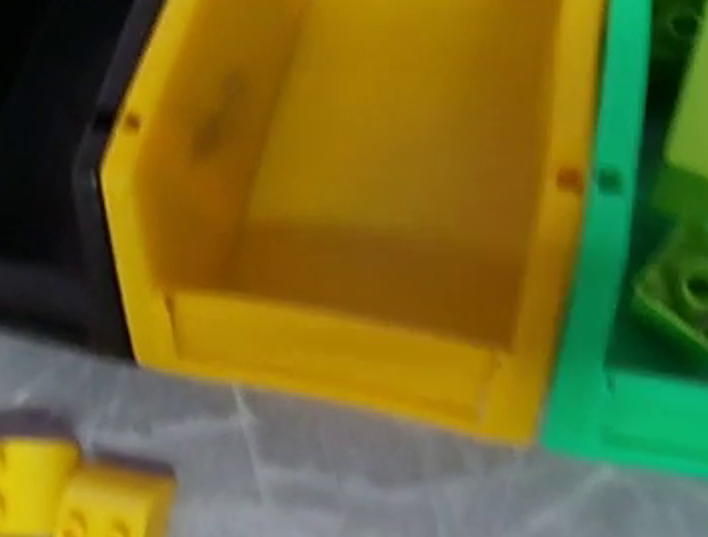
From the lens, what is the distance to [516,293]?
0.263 m

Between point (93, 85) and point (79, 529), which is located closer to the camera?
point (79, 529)

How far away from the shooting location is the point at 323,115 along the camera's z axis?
0.295 metres

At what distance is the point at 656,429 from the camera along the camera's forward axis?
206 millimetres

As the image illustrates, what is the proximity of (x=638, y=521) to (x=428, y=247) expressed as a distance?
0.356 feet

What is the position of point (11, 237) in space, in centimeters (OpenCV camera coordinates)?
(-13.2, -1.4, 30.8)

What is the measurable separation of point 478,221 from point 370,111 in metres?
0.056

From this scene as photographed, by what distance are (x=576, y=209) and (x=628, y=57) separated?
44 millimetres

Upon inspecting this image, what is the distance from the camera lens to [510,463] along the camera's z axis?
249 millimetres

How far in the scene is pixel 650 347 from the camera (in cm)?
24.7

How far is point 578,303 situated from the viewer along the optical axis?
7.59 inches

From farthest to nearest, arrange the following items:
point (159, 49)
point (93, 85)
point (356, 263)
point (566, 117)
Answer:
point (93, 85), point (356, 263), point (159, 49), point (566, 117)

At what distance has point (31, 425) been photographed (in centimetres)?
28.4

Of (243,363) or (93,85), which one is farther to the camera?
(93,85)

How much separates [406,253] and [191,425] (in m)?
0.090

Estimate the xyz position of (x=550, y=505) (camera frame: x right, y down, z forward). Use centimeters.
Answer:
(5.9, 7.0, 24.3)

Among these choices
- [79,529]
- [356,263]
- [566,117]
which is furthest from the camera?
[356,263]

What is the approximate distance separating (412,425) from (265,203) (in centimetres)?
9.0

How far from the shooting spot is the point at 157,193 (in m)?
0.228

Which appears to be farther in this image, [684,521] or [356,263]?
[356,263]

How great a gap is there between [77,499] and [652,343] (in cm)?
18.7

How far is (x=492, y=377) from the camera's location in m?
0.213

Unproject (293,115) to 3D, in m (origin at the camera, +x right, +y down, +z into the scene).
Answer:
(-0.021, -0.054, 0.297)
